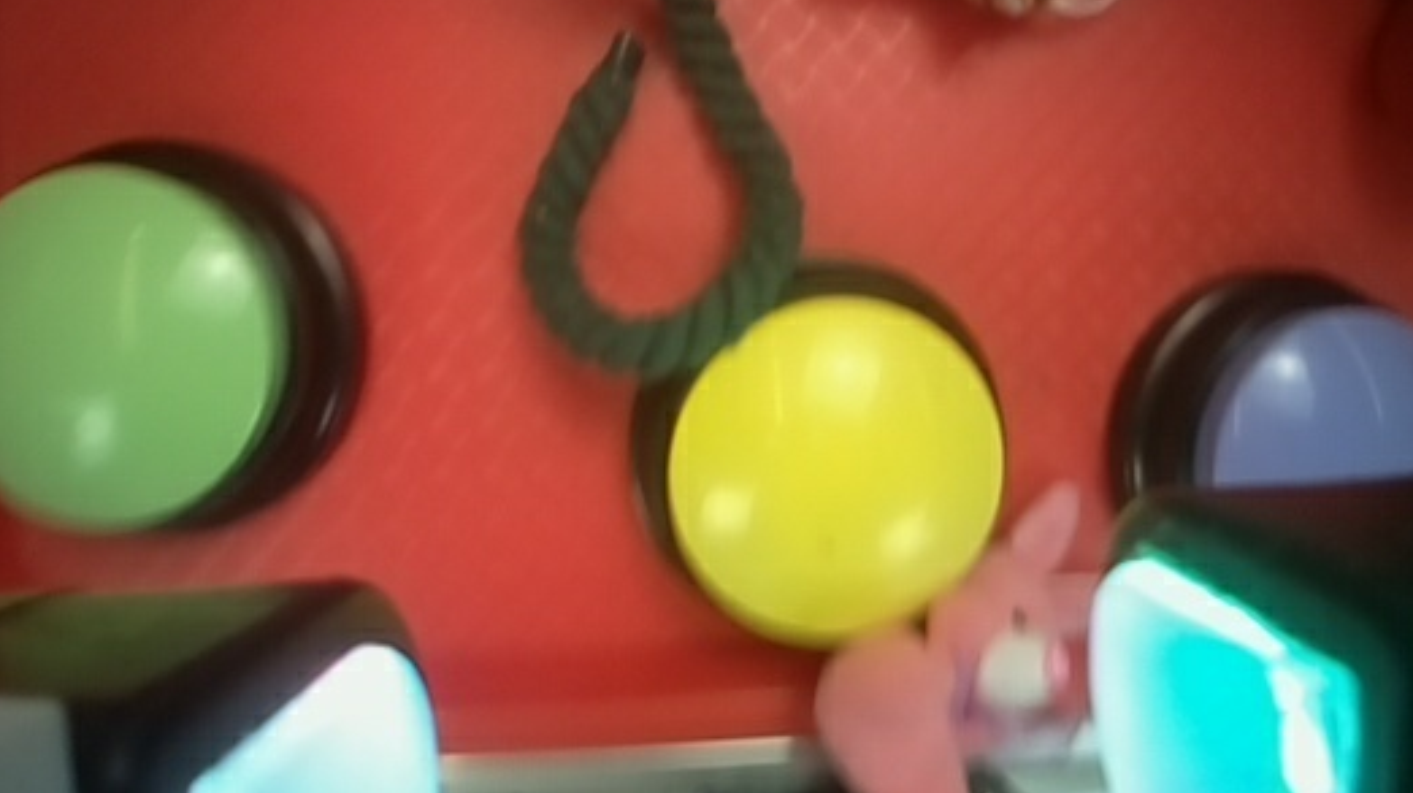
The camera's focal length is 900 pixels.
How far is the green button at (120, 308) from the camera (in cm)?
17.5
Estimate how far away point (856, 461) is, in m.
0.179
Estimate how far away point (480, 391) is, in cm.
20.2
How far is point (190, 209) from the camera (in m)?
0.168
